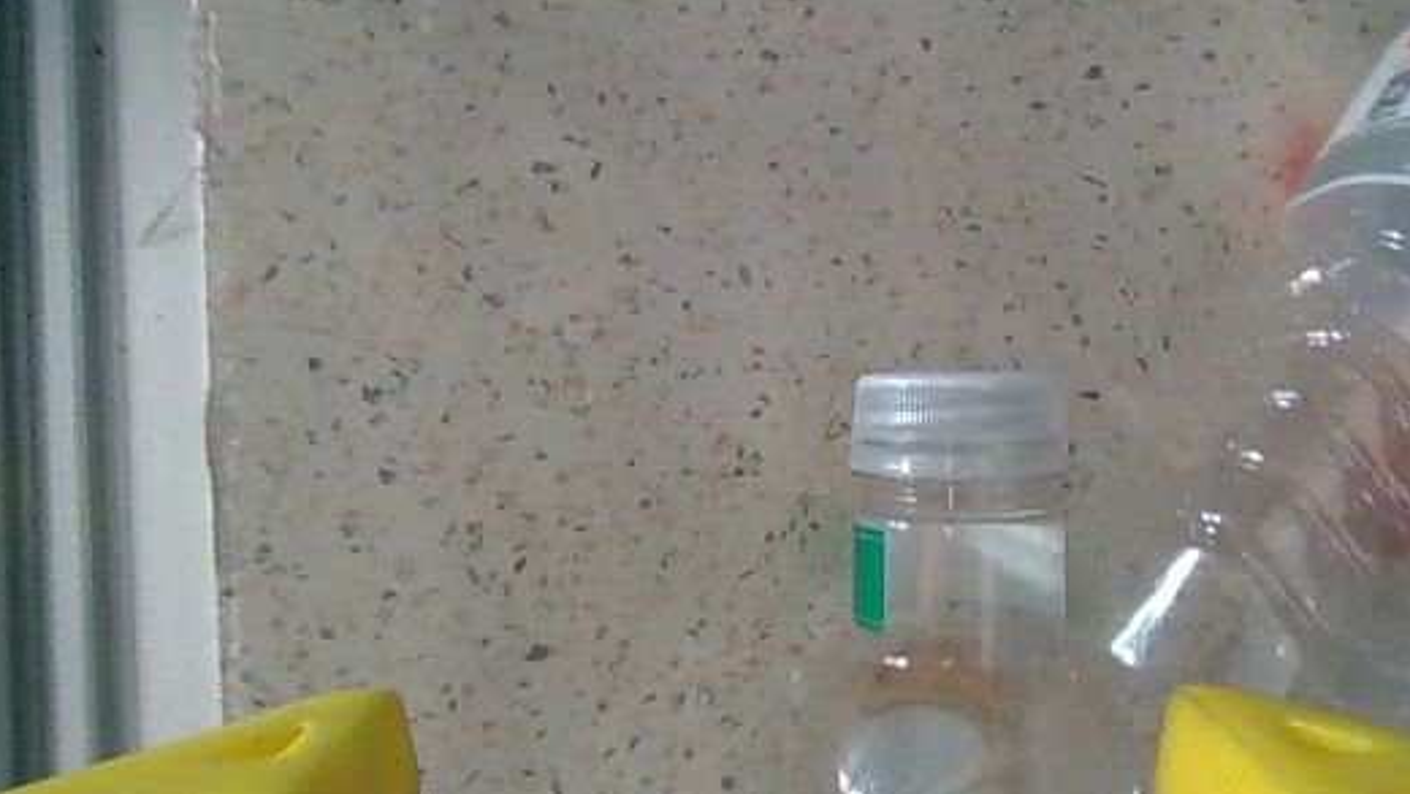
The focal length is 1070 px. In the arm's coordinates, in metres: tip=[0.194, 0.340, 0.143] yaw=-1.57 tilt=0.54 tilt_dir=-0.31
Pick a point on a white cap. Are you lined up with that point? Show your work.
White cap: at (961, 424)
Spot straight below the gripper: (669, 543)
Error right in the image ≈ 0.048 m
Error up in the image ≈ 0.025 m
Image right, in the arm's axes = (cos(yaw), sin(yaw)) = (cos(-1.57), sin(-1.57)) = (0.001, -1.000)
Image up, in the arm's axes = (-sin(yaw), cos(yaw)) = (1.000, 0.001)
Move = error right × image right + error up × image up = 0.048 × (0.001, -1.000) + 0.025 × (1.000, 0.001) = (0.025, -0.048) m
New position = tip + move = (0.194, 0.340) + (0.025, -0.048) = (0.219, 0.292) m
Length of the move = √(0.025² + (-0.048)²) = 0.054 m
Lined up (within 0.02 m)? 0.054 ≥ 0.02, so no
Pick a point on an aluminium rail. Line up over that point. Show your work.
Aluminium rail: at (33, 228)
Spot straight below the gripper: (669, 543)
Error right in the image ≈ -0.125 m
Error up in the image ≈ 0.065 m
Image right, in the arm's axes = (cos(yaw), sin(yaw)) = (cos(-1.57), sin(-1.57)) = (0.001, -1.000)
Image up, in the arm's axes = (-sin(yaw), cos(yaw)) = (1.000, 0.001)
Move = error right × image right + error up × image up = -0.125 × (0.001, -1.000) + 0.065 × (1.000, 0.001) = (0.065, 0.125) m
New position = tip + move = (0.194, 0.340) + (0.065, 0.125) = (0.259, 0.465) m
Length of the move = √(0.065² + 0.125²) = 0.141 m
Lined up to begin with (within 0.02 m)? 0.141 ≥ 0.02, so no
